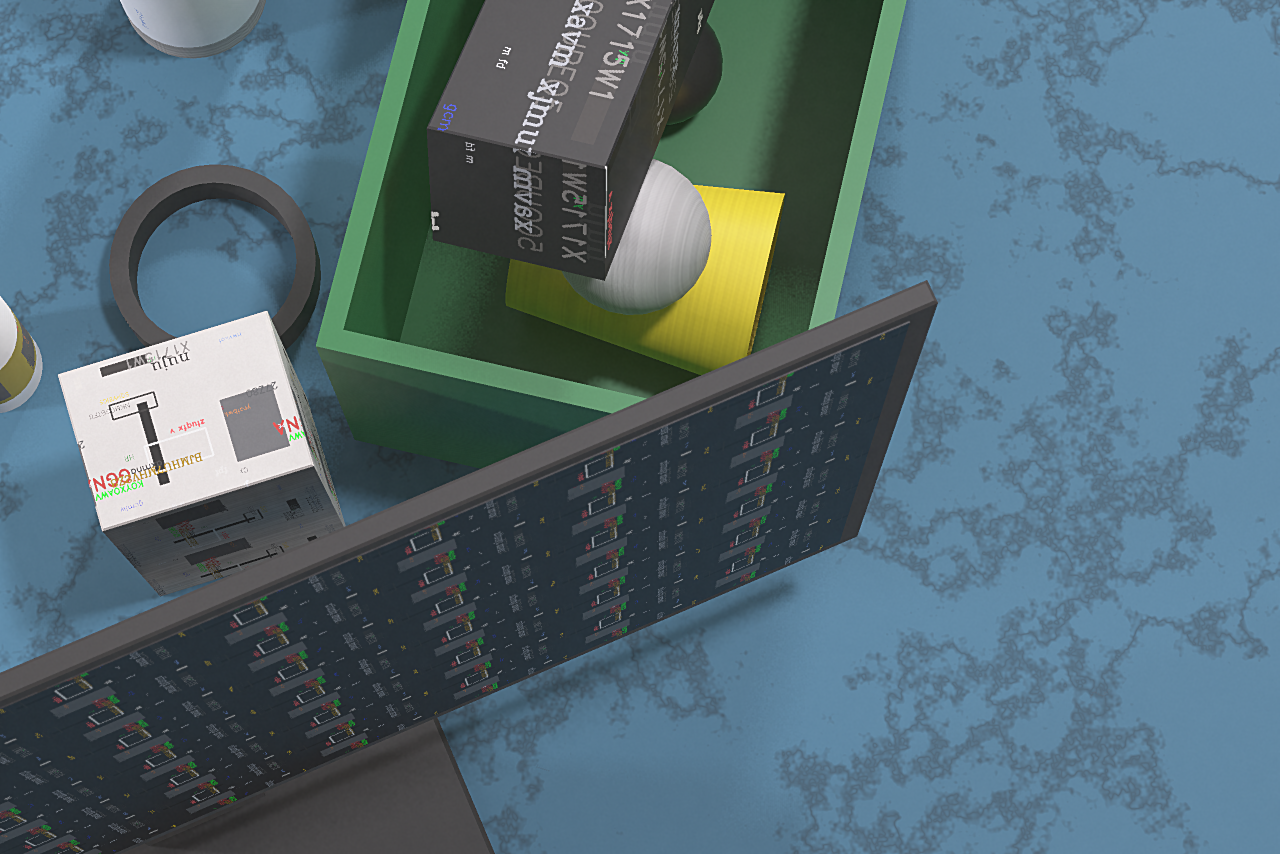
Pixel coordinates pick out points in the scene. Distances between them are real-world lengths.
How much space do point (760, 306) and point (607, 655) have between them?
6.86 inches

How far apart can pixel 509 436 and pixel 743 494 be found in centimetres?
23.6

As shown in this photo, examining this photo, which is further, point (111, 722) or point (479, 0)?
point (479, 0)

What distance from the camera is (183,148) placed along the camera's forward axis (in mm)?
1440

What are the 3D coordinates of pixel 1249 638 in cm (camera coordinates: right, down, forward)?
(27.3, 9.5, 138.7)

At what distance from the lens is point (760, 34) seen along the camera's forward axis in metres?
1.449

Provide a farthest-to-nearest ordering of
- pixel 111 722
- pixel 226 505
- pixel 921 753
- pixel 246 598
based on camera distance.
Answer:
pixel 921 753 > pixel 226 505 > pixel 111 722 > pixel 246 598

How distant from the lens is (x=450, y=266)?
4.670 ft

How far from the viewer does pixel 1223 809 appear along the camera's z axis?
53.93 inches

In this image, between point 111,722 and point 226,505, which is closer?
point 111,722

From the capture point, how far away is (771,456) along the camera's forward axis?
3.486ft

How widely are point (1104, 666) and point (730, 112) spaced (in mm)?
307

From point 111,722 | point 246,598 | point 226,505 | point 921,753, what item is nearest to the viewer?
point 246,598

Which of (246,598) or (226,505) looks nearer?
(246,598)

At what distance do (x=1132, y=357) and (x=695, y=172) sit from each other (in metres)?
0.218

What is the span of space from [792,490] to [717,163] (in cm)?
32.8

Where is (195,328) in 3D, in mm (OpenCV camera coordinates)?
(-204, -45, 1420)

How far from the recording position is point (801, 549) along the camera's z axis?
127.8 cm

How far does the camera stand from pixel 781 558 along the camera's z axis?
1278mm

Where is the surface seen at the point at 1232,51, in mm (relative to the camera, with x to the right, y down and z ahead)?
(277, -176, 1449)

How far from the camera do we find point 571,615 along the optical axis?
1194mm

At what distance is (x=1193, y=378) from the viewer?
141.4cm

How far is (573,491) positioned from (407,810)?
41.7cm
